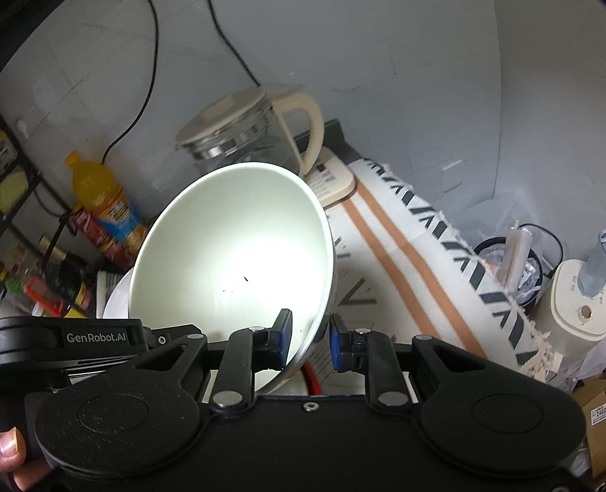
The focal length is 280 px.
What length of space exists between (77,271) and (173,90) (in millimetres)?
407

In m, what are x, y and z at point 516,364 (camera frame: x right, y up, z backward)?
(0.214, -0.118, -0.218)

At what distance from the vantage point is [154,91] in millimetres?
386

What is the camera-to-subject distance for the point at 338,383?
27.1cm

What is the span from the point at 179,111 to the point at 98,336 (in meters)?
0.470

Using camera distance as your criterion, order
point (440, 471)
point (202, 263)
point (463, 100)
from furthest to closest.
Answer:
1. point (463, 100)
2. point (202, 263)
3. point (440, 471)

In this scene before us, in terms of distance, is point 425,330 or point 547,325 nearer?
point 425,330

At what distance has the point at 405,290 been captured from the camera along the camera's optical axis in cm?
31.0

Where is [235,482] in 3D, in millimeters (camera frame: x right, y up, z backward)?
(-12, -38, -33)

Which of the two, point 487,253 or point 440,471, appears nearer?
point 440,471

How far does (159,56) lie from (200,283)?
0.424 m

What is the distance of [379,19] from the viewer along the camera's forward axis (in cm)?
41.1

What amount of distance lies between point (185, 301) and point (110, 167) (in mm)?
444

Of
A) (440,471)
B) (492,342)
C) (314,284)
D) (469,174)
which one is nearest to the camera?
(440,471)

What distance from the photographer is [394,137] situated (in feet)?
2.044

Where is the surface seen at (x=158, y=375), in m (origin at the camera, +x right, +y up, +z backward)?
(-0.039, -0.032, -0.060)

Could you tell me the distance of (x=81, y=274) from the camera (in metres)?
0.442

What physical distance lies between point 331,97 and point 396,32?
213 mm

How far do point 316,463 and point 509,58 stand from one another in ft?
3.006

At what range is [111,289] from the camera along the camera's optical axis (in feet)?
1.516

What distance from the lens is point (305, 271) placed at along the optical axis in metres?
0.173

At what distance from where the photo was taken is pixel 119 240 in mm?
458
